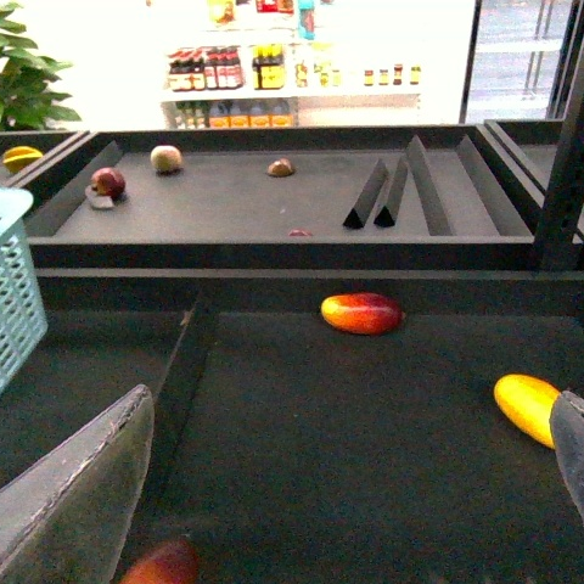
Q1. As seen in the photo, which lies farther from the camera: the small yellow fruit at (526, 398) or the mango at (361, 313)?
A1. That's the mango.

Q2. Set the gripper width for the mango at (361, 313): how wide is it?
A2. Around 6.5 cm, I'd say.

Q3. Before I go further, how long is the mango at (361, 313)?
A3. Around 13.0 cm, longest side.

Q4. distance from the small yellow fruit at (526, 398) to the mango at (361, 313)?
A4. 26.1 cm or so.

